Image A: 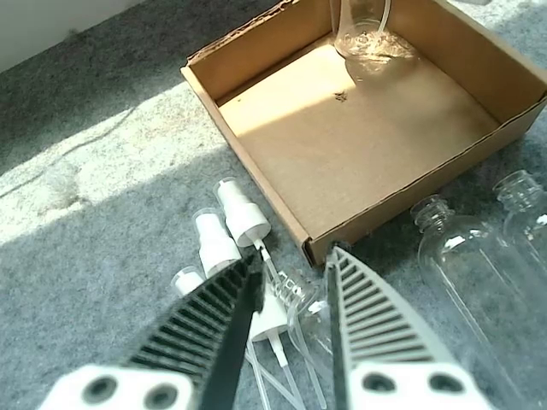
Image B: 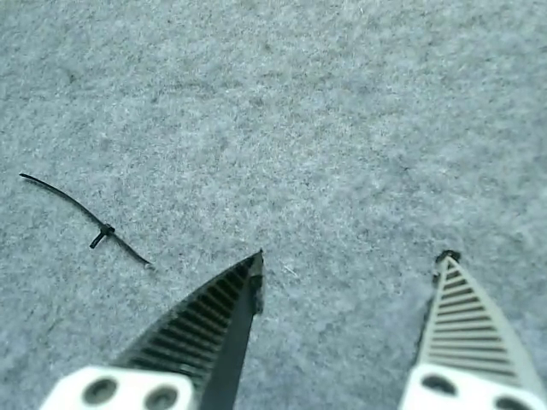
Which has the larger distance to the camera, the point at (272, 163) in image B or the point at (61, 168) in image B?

The point at (61, 168) in image B.

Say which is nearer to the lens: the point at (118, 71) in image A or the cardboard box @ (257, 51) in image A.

The cardboard box @ (257, 51) in image A.

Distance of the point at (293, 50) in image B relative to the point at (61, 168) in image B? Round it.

About 14 centimetres.

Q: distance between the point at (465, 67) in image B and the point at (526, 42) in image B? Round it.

About 3 centimetres.

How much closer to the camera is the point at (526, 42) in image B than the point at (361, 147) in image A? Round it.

8 centimetres.

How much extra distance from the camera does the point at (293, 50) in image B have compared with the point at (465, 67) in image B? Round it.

About 3 centimetres.

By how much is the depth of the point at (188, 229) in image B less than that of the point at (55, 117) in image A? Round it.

14 centimetres.

